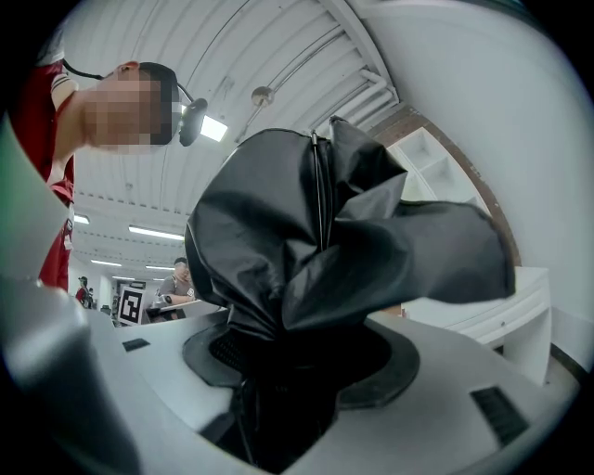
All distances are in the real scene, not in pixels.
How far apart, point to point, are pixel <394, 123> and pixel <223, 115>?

about 185.9 centimeters

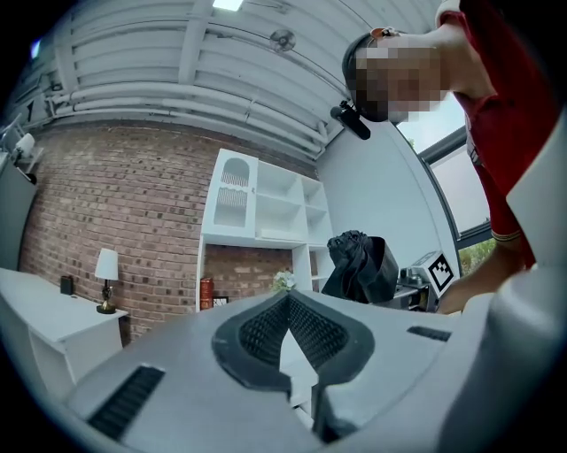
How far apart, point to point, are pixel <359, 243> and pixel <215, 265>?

about 95.5 centimeters

